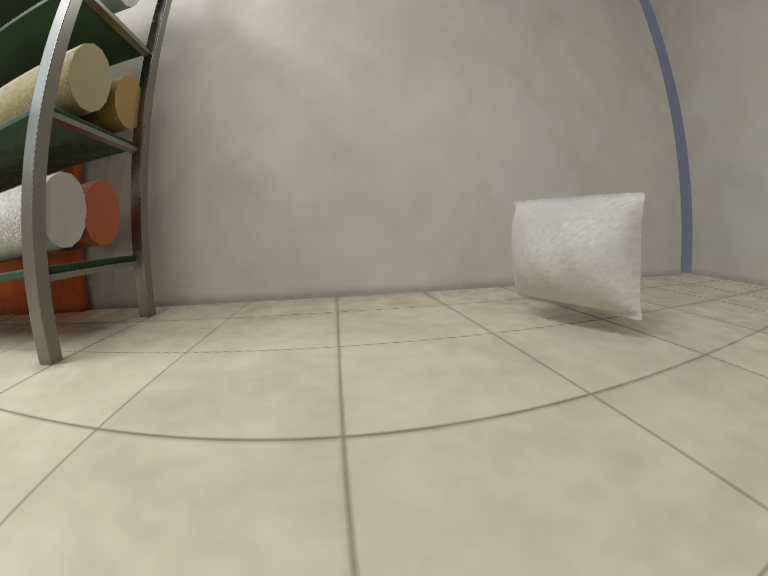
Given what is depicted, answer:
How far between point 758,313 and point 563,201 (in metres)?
0.85

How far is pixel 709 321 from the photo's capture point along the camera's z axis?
0.64 m

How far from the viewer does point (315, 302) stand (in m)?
1.20

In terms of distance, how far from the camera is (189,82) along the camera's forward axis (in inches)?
42.88

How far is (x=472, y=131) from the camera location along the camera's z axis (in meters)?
1.28

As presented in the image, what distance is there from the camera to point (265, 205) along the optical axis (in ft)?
4.00

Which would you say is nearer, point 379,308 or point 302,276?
point 379,308

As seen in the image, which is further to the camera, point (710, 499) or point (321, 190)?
point (321, 190)

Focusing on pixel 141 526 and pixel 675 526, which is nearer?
pixel 675 526

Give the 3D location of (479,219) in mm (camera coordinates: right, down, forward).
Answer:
(388, -278, 1340)

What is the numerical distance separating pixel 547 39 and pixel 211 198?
1.74m

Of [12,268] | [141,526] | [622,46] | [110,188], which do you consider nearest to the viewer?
[141,526]

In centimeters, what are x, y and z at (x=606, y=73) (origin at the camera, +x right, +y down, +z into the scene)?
(120.7, -116.3, 132.9)

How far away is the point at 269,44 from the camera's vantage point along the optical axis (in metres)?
1.11

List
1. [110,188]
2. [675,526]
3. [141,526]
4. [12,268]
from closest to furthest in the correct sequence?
[675,526] < [141,526] < [110,188] < [12,268]

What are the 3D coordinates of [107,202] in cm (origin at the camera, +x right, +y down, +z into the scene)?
(-84.4, -26.1, 78.6)

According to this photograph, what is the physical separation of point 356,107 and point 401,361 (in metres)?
1.04

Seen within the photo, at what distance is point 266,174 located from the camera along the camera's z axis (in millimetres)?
1201

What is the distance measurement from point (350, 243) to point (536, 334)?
2.588 ft

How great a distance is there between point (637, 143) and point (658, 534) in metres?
1.98

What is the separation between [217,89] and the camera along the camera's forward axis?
111.5cm

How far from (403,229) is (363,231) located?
0.505 ft

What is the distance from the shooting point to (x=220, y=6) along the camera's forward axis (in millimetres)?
1043
